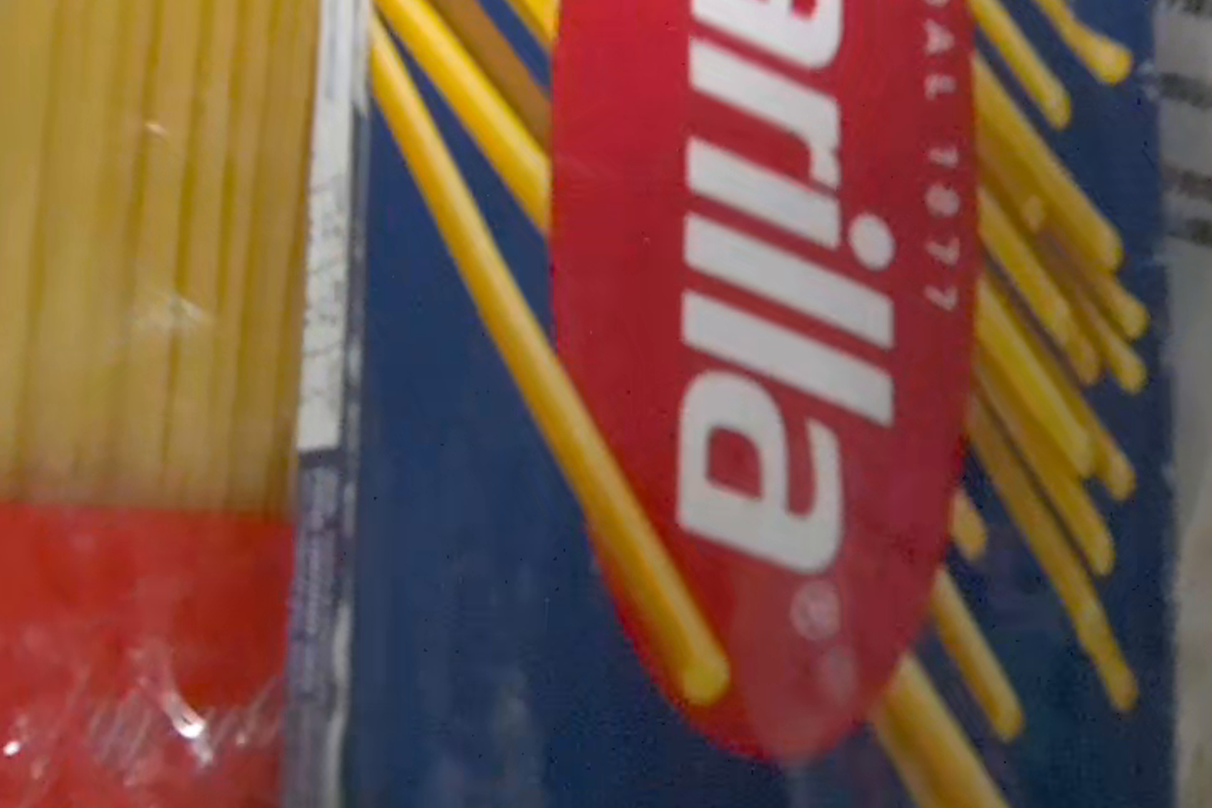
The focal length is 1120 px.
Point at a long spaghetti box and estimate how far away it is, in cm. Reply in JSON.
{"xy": [753, 273], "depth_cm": 7.9}
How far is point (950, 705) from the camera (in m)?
0.078
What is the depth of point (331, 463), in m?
0.081
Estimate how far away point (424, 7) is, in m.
0.081
